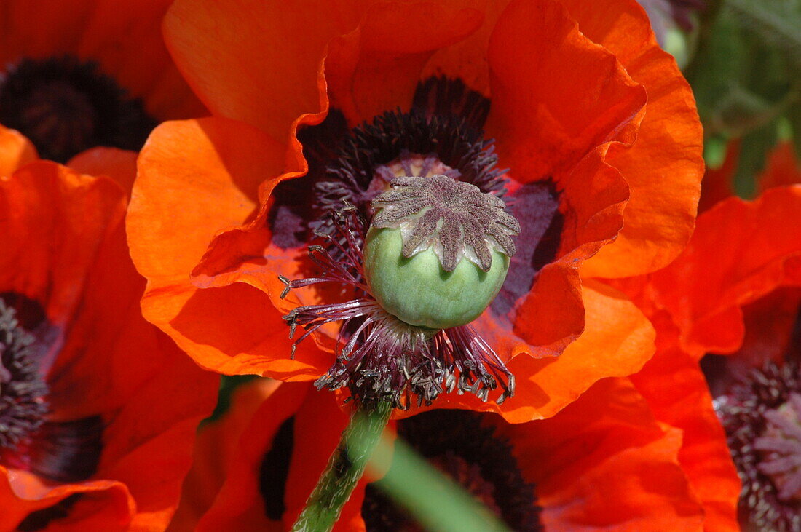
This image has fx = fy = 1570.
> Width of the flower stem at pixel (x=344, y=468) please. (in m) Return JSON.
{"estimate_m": 0.006}
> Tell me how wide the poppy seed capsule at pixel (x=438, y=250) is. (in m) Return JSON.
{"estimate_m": 0.025}
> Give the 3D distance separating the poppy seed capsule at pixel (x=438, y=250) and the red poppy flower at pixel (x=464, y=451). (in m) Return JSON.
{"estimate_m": 0.094}
